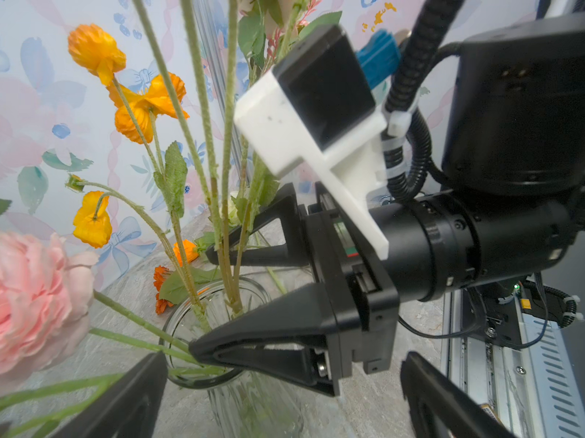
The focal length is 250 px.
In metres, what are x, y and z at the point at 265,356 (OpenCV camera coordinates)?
(-0.014, 0.067, 0.126)

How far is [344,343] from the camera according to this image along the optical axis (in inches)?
3.98

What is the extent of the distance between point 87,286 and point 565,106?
9.07 inches

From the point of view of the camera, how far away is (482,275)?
0.13 metres

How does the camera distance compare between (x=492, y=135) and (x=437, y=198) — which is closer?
(x=492, y=135)

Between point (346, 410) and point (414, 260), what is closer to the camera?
point (414, 260)

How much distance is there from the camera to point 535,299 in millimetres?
412

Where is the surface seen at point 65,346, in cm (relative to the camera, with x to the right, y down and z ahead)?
(-11.6, 6.1, 11.9)

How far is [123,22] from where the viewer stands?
1.854ft

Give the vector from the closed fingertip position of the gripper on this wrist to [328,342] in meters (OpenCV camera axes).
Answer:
(0.018, -0.004, 0.007)

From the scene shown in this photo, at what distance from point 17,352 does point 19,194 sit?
1.853 ft

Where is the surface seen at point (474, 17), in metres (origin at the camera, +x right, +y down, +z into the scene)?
(0.348, -0.363, 0.493)

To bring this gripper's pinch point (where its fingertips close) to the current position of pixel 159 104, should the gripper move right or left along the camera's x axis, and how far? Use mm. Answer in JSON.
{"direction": "left", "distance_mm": 121}

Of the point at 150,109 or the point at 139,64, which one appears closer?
the point at 150,109

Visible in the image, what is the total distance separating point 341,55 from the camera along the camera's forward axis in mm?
74

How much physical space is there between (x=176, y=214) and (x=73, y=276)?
4.07 inches

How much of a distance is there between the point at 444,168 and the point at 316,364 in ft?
0.41

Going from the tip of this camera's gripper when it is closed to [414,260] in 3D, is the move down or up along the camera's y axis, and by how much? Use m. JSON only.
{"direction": "up", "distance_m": 0.032}

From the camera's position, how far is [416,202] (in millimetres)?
142

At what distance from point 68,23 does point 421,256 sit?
0.74 meters

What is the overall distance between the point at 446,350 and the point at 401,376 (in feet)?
1.15

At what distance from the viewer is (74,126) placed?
0.52 m

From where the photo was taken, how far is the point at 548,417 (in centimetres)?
29.5

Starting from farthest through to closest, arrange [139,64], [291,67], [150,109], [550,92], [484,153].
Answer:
[139,64]
[150,109]
[484,153]
[550,92]
[291,67]

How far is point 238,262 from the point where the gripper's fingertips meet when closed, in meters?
0.09

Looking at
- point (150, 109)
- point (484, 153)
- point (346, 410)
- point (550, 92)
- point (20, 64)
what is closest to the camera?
point (550, 92)

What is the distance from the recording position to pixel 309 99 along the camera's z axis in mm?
80
